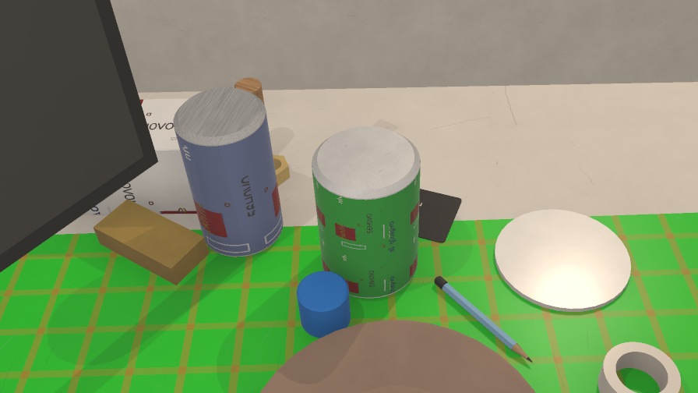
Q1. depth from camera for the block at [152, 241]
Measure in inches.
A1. Estimated at 22.5 in.

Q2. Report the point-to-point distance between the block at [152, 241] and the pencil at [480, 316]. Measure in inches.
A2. My estimate is 10.1 in.

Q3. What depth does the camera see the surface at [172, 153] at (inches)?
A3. Around 22.6 in.

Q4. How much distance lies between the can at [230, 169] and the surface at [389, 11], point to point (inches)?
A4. 19.0 in

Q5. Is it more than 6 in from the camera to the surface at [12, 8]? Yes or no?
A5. Yes.

